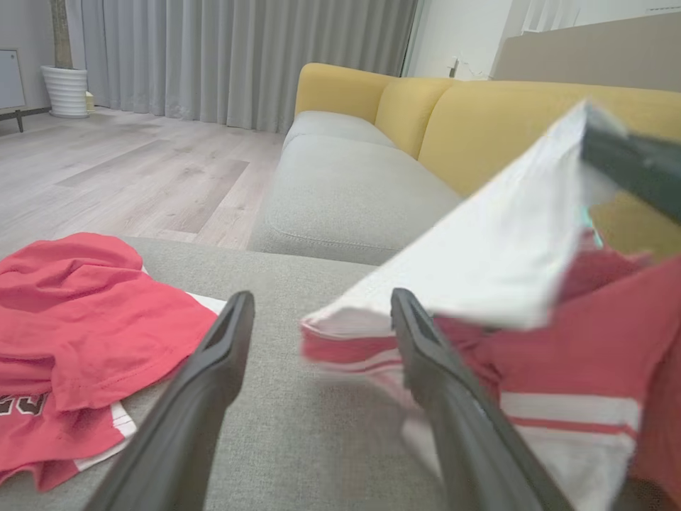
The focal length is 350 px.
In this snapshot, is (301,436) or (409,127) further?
(409,127)

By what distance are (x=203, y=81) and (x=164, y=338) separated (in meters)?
3.74

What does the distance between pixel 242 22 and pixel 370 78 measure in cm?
145.9

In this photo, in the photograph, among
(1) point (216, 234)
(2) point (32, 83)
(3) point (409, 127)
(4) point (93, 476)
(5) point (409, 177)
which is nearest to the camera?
(4) point (93, 476)

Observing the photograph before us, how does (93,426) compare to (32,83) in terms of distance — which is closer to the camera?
(93,426)

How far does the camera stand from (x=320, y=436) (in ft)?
0.73

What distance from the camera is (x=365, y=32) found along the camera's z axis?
3304mm

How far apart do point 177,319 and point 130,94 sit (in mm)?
3966

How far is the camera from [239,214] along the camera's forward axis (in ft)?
4.97

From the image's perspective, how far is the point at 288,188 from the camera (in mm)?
799

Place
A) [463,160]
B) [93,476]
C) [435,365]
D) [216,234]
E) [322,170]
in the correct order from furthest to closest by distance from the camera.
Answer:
[216,234]
[463,160]
[322,170]
[93,476]
[435,365]

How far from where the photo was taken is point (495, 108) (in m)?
1.05

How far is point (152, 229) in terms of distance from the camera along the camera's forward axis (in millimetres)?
1241

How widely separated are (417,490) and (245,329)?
0.18 meters

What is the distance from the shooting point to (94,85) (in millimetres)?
3251

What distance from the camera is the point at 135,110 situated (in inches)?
133.33

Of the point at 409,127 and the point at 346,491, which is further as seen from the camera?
the point at 409,127

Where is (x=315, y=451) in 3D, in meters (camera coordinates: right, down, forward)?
(-0.016, 0.125, 0.213)

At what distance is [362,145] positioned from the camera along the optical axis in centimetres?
141.1

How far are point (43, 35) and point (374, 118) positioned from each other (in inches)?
104.99

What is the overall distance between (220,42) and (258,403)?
3.79 metres

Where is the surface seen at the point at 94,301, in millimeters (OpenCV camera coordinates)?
(-207, 39, 276)

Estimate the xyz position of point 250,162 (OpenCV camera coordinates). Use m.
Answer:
(-0.611, -0.625, 2.339)
